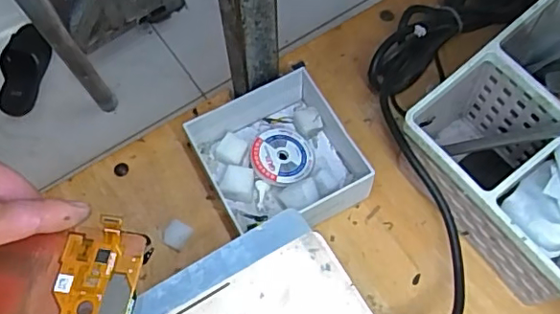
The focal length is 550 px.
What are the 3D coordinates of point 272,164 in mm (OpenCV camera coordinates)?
(-5, 5, 413)

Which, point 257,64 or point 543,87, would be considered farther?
point 257,64

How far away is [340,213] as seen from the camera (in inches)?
16.17

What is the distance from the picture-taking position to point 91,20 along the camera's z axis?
1.07 metres

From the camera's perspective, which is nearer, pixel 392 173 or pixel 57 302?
pixel 57 302

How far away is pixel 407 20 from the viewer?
0.43 metres

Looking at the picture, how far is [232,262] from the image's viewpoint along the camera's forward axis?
0.26 meters

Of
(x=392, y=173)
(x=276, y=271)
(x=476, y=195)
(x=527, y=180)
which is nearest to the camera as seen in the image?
(x=276, y=271)

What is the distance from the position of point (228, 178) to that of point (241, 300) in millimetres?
162

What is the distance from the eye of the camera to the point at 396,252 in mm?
399

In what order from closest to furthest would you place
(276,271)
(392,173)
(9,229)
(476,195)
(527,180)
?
(9,229)
(276,271)
(476,195)
(527,180)
(392,173)

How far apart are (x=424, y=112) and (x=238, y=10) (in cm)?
13.8

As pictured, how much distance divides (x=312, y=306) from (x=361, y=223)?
0.538 ft

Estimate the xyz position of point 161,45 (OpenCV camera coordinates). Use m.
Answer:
(-0.290, -0.274, 1.348)

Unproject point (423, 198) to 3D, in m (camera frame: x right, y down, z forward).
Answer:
(0.108, 0.031, 0.413)

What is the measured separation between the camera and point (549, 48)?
0.38m

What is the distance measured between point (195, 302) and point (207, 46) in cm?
124.9

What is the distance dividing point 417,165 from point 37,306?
0.813ft

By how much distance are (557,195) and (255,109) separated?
21.8cm

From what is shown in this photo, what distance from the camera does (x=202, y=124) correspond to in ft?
1.33

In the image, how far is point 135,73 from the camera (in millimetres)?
1339

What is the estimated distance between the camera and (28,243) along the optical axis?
0.811 feet
